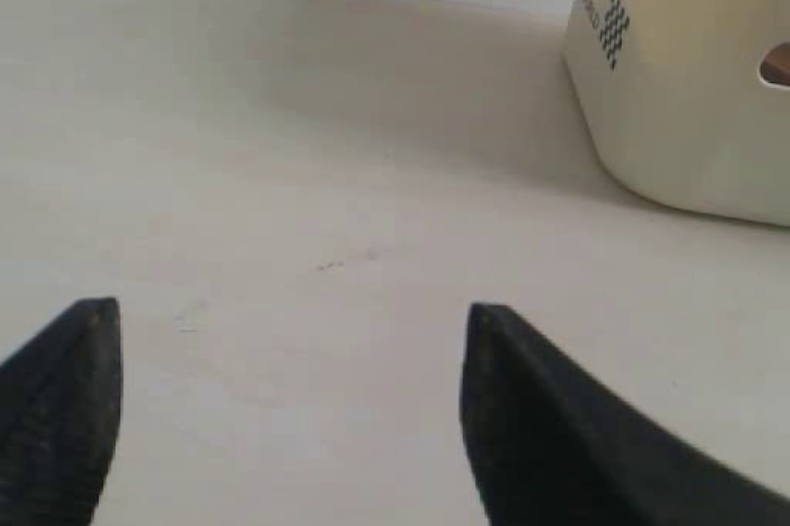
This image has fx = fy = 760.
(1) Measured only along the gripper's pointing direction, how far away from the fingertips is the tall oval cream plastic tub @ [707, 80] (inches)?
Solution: Estimated 11.0 in.
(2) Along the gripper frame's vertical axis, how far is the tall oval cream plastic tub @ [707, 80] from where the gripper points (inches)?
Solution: Move 1.2 in down.
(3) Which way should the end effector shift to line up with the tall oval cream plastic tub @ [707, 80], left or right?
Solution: Right!
